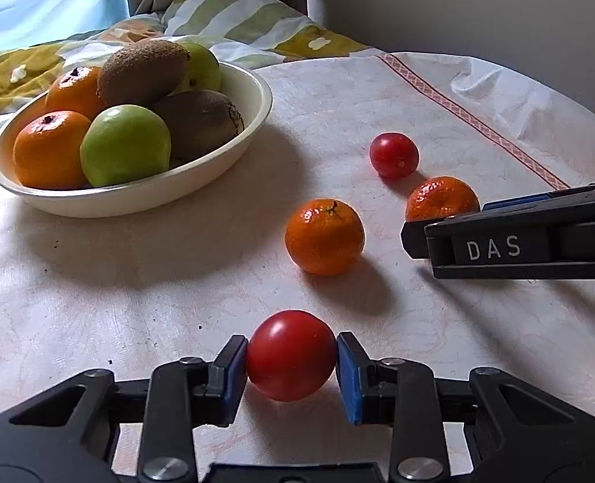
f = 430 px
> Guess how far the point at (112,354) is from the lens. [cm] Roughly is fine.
The camera is 17 centimetres from the point at (112,354).
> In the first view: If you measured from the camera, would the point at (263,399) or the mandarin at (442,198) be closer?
The point at (263,399), it seems.
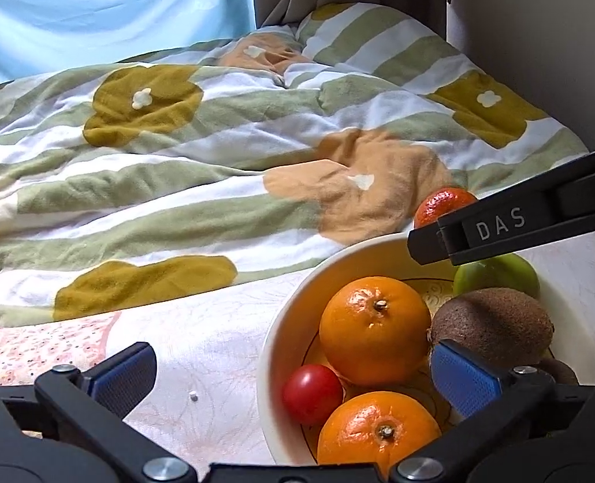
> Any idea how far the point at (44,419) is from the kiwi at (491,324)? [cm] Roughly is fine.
Best guess: 18 centimetres.
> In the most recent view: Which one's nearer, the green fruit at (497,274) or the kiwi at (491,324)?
The kiwi, it seems.
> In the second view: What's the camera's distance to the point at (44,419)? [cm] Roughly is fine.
The camera is 8 centimetres from the point at (44,419).
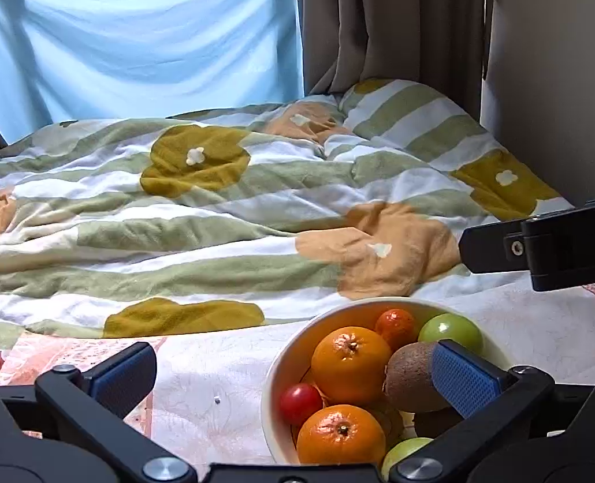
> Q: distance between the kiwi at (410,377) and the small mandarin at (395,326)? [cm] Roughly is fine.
7 centimetres or so.
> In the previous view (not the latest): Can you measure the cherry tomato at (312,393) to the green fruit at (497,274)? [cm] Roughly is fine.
My estimate is 12 centimetres.
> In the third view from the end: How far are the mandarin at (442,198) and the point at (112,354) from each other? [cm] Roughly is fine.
Roughly 17 centimetres in a straight line.
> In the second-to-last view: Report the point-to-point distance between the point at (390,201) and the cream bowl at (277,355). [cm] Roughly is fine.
The distance is about 43 centimetres.
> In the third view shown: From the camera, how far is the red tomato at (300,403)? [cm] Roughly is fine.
Approximately 29 centimetres.
